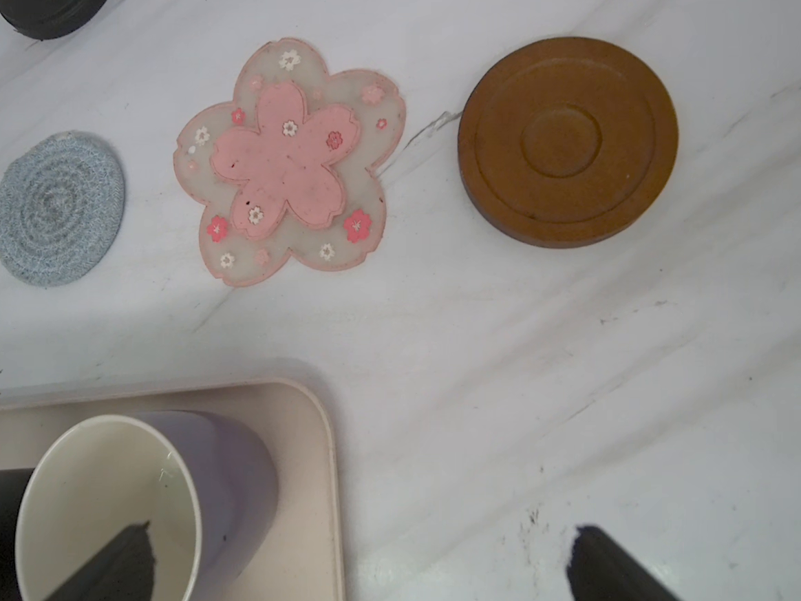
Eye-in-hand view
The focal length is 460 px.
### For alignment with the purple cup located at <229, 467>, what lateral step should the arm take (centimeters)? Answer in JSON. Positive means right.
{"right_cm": -5.5}

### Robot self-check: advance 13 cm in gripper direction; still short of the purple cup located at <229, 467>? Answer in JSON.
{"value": false}

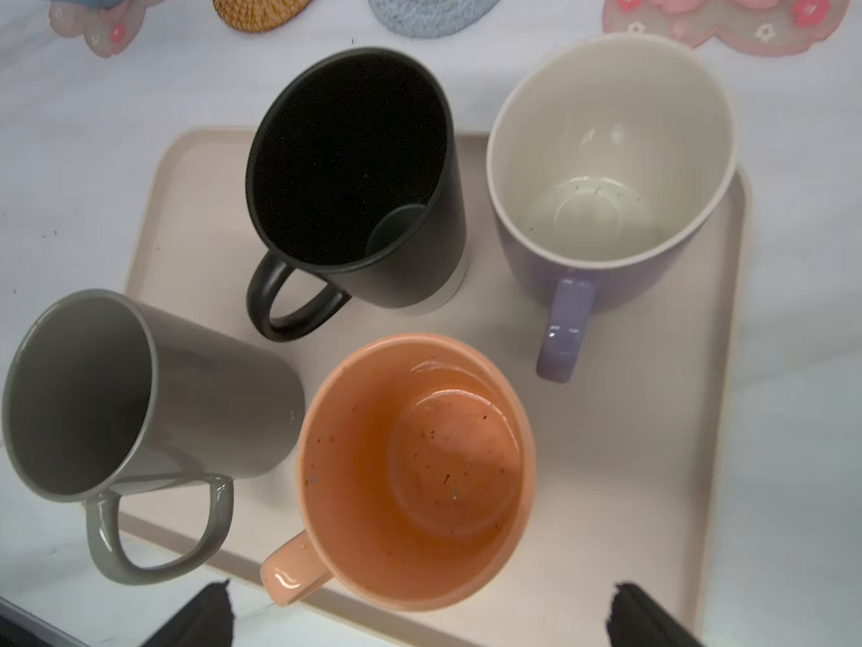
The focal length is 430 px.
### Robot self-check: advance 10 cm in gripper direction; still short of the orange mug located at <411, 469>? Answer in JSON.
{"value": true}

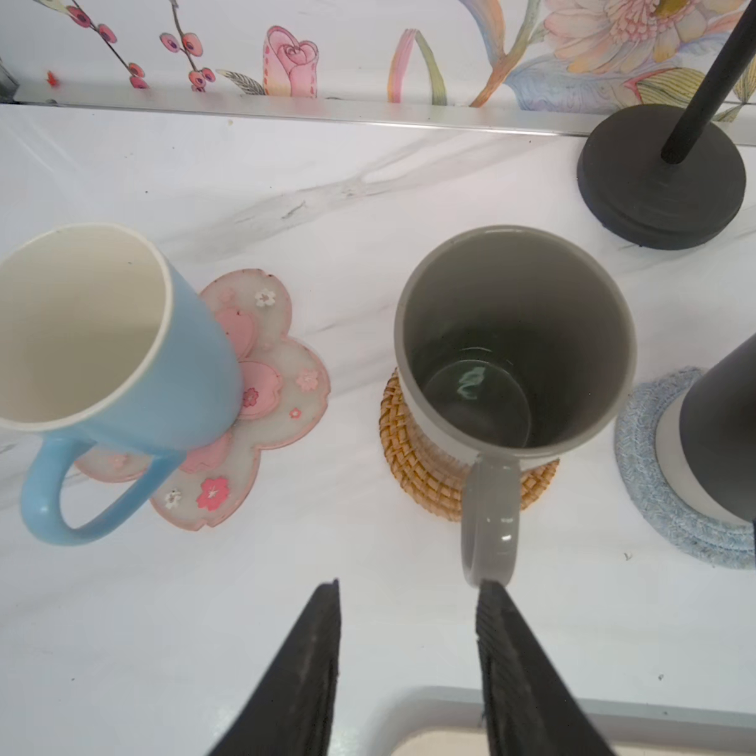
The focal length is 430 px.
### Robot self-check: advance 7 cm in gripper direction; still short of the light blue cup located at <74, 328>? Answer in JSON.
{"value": true}

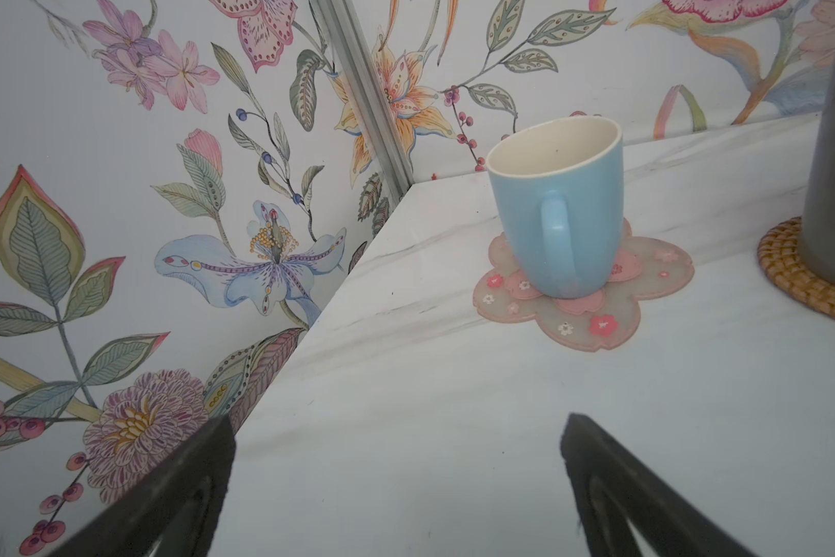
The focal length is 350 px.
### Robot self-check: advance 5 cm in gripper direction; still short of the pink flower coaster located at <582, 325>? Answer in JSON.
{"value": true}

